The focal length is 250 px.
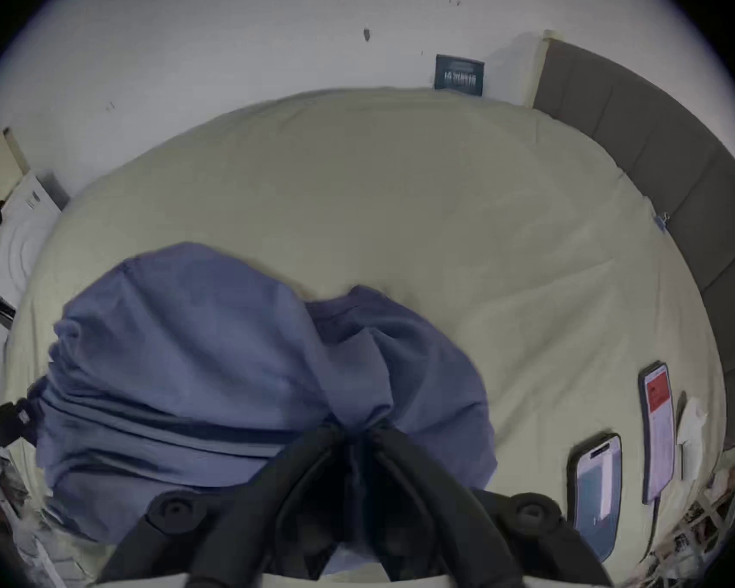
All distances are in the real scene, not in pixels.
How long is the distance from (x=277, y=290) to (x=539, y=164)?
1.435ft

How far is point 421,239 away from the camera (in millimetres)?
232

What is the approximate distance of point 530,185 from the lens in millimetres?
277

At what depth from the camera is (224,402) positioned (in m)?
0.15

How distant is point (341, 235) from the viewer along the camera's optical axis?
0.783 ft

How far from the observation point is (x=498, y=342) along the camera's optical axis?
0.587 ft

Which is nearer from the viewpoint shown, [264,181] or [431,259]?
[431,259]

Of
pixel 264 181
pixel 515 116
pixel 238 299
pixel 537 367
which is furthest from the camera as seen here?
pixel 515 116

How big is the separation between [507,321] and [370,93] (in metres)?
0.69

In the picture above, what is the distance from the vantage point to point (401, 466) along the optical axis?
0.06m

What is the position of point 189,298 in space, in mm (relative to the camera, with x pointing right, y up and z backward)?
(-172, -2, -197)

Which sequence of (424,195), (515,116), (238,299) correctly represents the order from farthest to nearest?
(515,116) → (424,195) → (238,299)

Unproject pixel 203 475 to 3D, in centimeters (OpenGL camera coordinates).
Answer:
(-13.3, -14.6, -13.2)

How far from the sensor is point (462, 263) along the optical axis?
21.6cm

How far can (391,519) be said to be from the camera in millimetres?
58

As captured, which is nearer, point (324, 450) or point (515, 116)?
point (324, 450)

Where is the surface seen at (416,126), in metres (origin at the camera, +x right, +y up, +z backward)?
(0.091, 0.304, -0.376)

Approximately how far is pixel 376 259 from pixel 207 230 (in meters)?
0.21

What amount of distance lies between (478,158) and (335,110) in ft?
1.12

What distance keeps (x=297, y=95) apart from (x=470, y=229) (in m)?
0.74

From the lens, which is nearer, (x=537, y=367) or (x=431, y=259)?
(x=537, y=367)

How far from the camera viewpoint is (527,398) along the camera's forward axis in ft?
0.51

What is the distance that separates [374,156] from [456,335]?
10.69 inches
